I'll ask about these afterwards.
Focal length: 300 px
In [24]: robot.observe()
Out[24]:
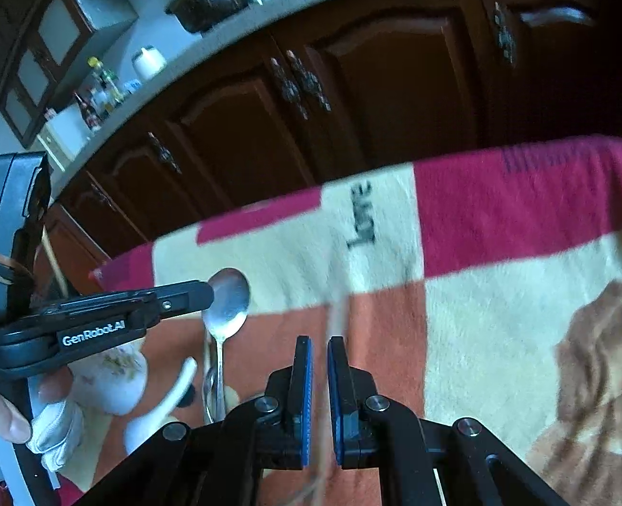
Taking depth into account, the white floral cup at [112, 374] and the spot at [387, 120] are 62 centimeters apart.
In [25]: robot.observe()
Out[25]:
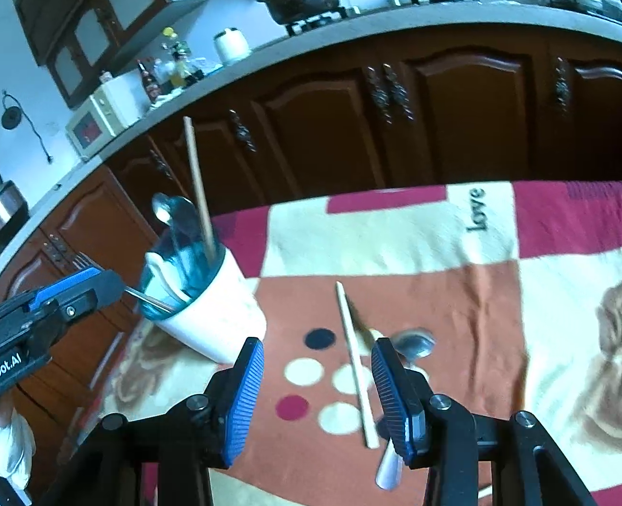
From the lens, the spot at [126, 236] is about 117 centimeters away.
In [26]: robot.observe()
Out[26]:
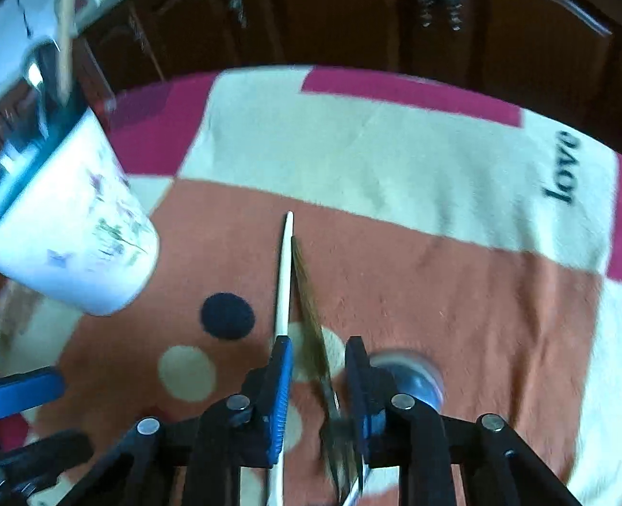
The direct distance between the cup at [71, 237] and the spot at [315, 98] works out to 18 centimeters.
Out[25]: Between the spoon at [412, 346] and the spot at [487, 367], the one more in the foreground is the spot at [487, 367].
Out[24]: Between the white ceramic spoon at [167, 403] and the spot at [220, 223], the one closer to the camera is the white ceramic spoon at [167, 403].
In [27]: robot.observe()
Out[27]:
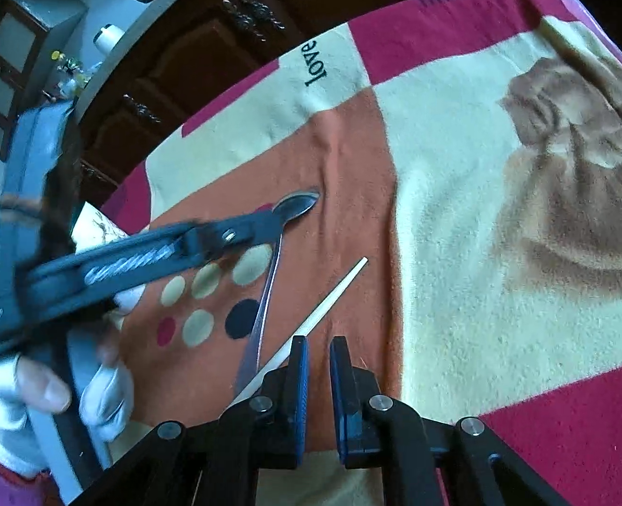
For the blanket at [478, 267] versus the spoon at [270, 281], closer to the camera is the blanket.
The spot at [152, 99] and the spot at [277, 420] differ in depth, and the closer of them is the spot at [277, 420].
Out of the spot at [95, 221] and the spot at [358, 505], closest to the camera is the spot at [358, 505].
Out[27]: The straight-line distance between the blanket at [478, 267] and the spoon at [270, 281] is 13 centimeters.
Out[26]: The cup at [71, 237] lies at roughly 12 centimeters from the camera.
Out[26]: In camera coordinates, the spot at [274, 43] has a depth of 54 centimeters.
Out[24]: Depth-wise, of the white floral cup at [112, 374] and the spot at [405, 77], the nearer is the white floral cup at [112, 374].
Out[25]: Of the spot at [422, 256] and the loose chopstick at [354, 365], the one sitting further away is the spot at [422, 256].
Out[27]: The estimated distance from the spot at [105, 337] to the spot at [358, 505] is 15 centimeters.
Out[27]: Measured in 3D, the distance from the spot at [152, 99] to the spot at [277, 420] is 87 centimeters.
